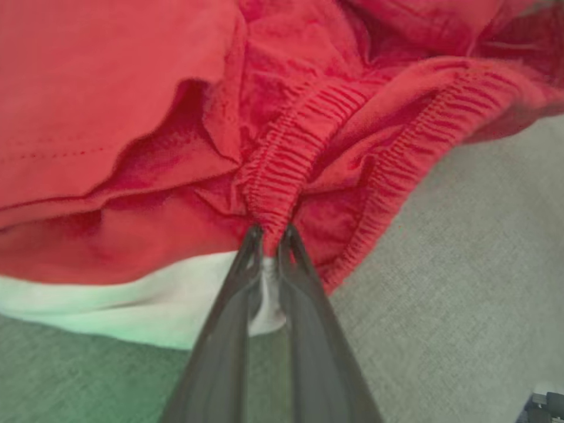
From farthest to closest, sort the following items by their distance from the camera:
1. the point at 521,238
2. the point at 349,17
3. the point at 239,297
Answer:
1. the point at 521,238
2. the point at 349,17
3. the point at 239,297

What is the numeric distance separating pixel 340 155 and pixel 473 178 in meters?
0.092

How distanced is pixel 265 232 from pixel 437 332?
0.080 m

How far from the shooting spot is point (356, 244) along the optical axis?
0.311ft

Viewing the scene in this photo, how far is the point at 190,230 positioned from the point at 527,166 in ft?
0.622

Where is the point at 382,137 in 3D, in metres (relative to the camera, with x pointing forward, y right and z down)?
(0.095, 0.033, -0.024)

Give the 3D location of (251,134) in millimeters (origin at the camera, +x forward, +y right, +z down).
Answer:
(98, -10, -26)

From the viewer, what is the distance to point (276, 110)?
9.9cm

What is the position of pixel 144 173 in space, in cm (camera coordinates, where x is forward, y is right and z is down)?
(8.3, -4.1, -1.1)

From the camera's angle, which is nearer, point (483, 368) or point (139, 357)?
point (139, 357)

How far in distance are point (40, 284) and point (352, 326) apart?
0.097 m

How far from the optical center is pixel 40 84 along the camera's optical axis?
3.21 inches

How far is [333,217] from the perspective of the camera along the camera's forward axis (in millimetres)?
98

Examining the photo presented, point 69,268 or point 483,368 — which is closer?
point 69,268

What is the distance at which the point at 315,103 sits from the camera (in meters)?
0.097

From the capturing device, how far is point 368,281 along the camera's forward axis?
0.108m

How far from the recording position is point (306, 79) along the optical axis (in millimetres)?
104

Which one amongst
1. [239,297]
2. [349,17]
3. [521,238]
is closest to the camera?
[239,297]

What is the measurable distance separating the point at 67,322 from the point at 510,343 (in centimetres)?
17.0

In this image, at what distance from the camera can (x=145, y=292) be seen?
3.04 inches

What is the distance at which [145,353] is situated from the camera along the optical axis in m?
0.079

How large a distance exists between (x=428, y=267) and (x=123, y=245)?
0.116 m

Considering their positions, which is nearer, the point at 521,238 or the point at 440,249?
the point at 440,249
